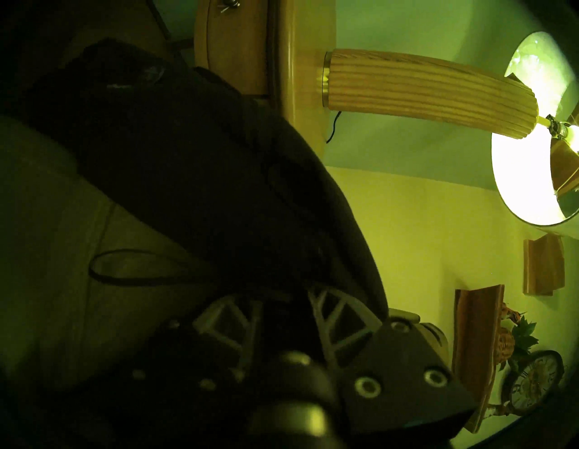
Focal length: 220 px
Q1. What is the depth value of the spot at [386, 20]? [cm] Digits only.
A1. 52.3

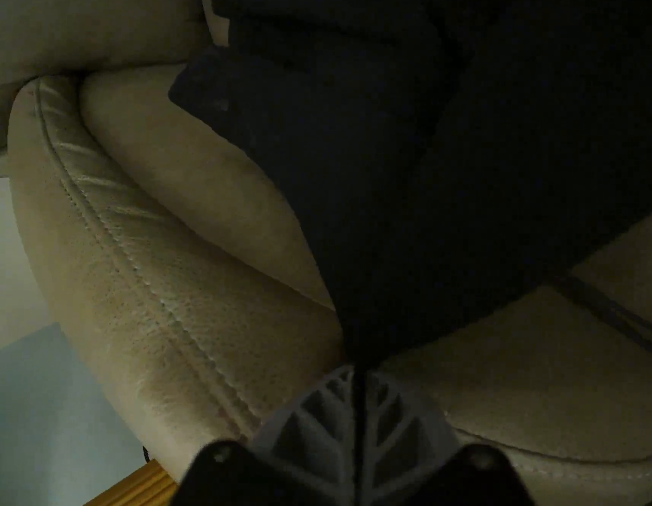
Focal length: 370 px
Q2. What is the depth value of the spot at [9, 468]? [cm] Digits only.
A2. 76.7

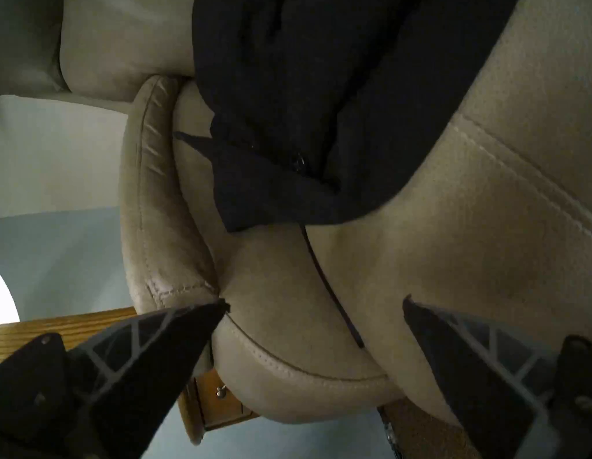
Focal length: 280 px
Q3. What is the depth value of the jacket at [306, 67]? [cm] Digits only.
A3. 13.0

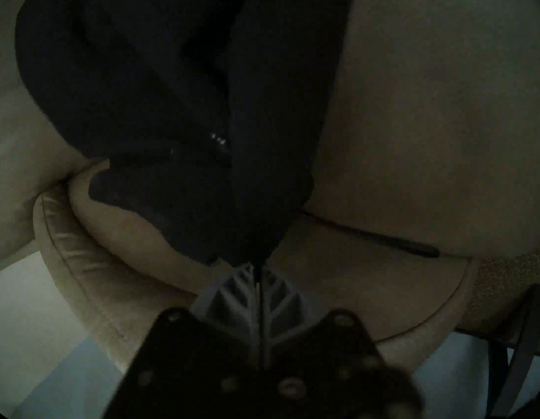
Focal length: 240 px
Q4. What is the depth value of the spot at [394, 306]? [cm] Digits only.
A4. 12.9

